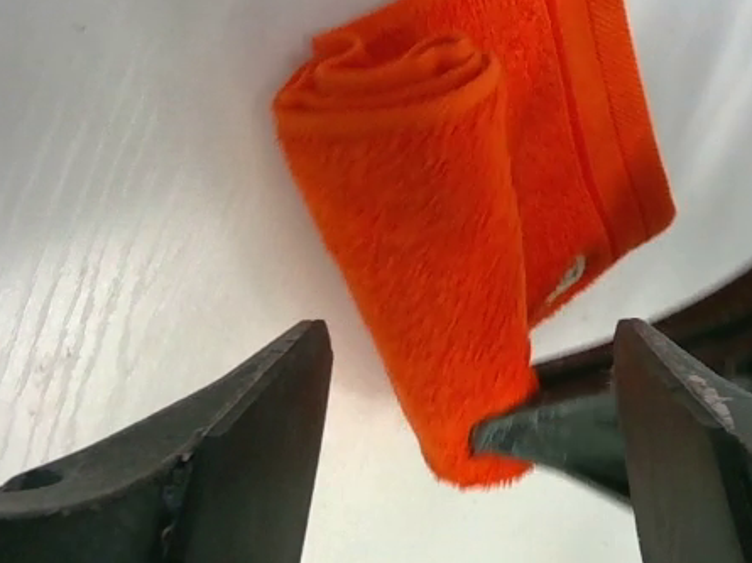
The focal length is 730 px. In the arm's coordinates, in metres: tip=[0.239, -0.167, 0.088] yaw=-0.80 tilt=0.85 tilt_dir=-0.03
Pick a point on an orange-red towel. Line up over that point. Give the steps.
Orange-red towel: pixel (460, 112)
Going straight down, the gripper lands at: (350, 273)
Gap right in the image ≈ 0.021 m
Gap up in the image ≈ 0.041 m
Image right, in the arm's axes = (cos(yaw), sin(yaw)) = (cos(-0.80), sin(-0.80)) = (0.697, -0.717)
Image up, in the arm's axes = (-sin(yaw), cos(yaw)) = (0.717, 0.697)
Move = gap right × image right + gap up × image up = 0.021 × (0.697, -0.717) + 0.041 × (0.717, 0.697) = (0.044, 0.014) m
Target = tip + move = (0.239, -0.167) + (0.044, 0.014) = (0.283, -0.153) m
Distance to move = √(0.044² + 0.014²) = 0.046 m
Lined up already (within 0.02 m)? 0.046 ≥ 0.02, so no
